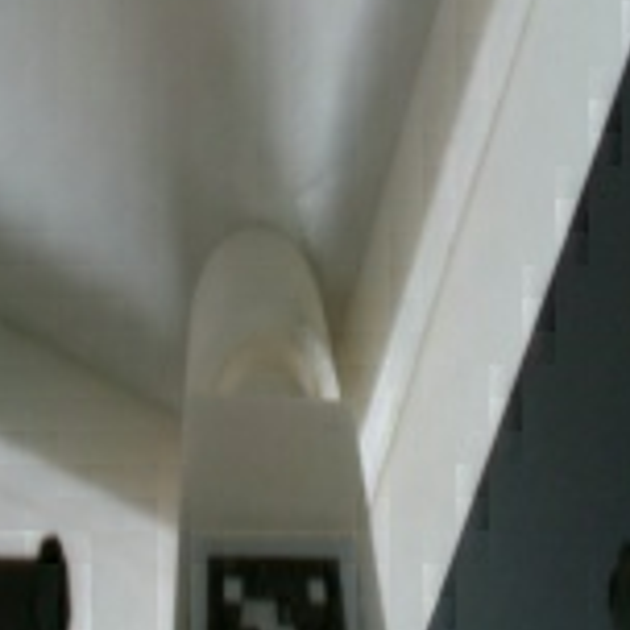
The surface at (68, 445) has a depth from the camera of 138 millimeters.
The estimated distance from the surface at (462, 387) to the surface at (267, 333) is 42 millimeters.
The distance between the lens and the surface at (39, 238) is 146 millimeters.
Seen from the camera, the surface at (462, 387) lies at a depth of 141 millimeters.
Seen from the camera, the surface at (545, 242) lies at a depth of 134 millimeters.
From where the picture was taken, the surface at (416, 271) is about 133 millimeters away.
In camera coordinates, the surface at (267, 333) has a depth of 132 millimeters.
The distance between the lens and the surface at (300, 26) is 143 millimeters.
